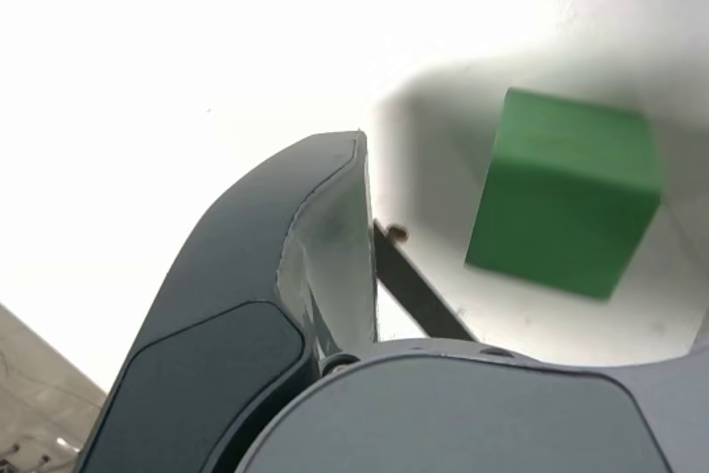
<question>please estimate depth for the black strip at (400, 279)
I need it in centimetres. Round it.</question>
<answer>21 centimetres</answer>
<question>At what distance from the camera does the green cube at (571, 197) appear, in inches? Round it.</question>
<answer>5 inches</answer>
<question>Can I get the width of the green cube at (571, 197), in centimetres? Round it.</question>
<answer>4 centimetres</answer>
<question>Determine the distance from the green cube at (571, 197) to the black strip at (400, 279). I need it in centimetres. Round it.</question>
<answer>10 centimetres</answer>
